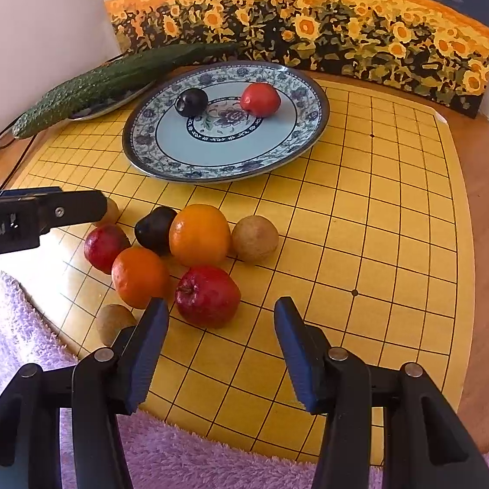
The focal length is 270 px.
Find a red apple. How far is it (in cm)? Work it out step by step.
Position in the image: (208, 295)
Endpoints: (176, 286), (238, 307)
Span in pixels = √((238 − 176)² + (307 − 286)²) = 65 px
Actual span ≈ 3.0 cm
Depth = focal length × actual span ÷ span in pixels = 270 × 3.0 ÷ 65 = 12.5 cm
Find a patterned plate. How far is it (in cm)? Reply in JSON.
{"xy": [222, 161], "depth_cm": 18.7}
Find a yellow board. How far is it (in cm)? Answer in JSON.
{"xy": [374, 226], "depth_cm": 14.6}
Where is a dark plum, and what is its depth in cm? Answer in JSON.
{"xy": [192, 102], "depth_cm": 20.4}
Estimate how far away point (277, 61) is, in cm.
25.9
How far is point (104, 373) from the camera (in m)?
0.065
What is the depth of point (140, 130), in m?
0.217
